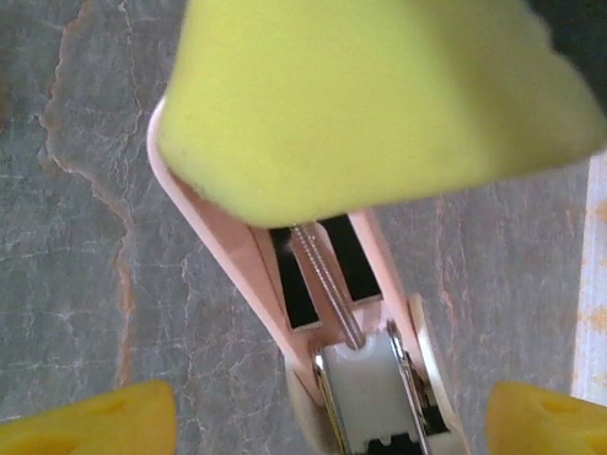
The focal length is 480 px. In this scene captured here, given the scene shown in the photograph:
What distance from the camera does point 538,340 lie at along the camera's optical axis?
49.2cm

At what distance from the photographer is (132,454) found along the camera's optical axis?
0.076 m

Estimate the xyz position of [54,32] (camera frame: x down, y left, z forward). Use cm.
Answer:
(-8.3, 10.6, 20.9)

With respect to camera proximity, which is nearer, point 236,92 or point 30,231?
point 236,92

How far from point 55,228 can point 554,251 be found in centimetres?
51.3

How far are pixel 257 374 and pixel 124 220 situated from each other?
0.354 ft

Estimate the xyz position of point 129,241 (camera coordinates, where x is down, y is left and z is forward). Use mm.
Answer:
(6, 79, 224)

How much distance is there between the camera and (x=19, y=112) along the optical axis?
0.199 metres

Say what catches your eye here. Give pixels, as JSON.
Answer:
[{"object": "bare magazine channel", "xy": [332, 277]}]

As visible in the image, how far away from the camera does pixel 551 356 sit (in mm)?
510

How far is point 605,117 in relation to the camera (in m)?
0.034

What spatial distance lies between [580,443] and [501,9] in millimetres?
62

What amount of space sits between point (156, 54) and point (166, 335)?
13.6 centimetres

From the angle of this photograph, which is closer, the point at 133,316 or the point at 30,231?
the point at 30,231

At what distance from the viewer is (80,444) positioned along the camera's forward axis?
0.229 feet

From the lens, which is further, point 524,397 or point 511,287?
point 511,287

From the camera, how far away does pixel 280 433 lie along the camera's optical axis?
27.1 centimetres

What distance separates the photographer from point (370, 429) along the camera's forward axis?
84mm
